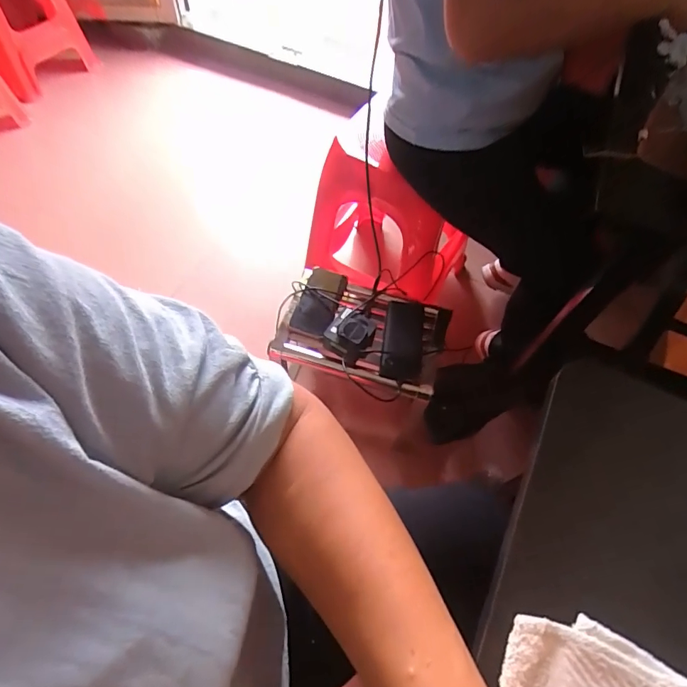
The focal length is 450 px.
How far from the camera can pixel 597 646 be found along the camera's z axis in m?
0.250

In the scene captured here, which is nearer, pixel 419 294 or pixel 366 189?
pixel 366 189

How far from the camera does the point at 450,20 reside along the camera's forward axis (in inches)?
21.35

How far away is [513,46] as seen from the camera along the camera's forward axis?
0.586 m

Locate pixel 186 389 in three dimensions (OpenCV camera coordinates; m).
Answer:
(-0.076, 0.022, 0.219)

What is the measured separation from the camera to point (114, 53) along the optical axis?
5.323 ft

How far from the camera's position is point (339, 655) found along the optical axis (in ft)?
1.352

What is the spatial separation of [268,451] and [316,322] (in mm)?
604

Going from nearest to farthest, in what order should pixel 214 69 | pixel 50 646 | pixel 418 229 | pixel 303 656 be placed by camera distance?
pixel 50 646, pixel 303 656, pixel 418 229, pixel 214 69

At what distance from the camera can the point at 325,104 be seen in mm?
1699

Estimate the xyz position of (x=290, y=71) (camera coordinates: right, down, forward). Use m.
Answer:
(-0.199, -1.031, 1.695)

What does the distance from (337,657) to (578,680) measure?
0.777ft

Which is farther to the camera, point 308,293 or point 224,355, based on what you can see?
point 308,293

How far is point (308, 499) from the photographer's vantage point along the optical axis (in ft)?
0.872

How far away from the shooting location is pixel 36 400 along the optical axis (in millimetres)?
167

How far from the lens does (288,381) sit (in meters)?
0.306

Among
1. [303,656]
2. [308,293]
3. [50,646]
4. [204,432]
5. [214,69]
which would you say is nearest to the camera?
[50,646]

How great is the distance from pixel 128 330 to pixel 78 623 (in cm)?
11.7

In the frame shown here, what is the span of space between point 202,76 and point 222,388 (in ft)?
6.143

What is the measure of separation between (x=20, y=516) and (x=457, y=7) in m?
0.595

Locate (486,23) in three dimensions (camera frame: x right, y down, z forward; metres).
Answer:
(0.170, -0.381, 0.529)

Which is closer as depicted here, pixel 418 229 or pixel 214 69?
pixel 418 229

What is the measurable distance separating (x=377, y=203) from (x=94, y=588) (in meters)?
0.868
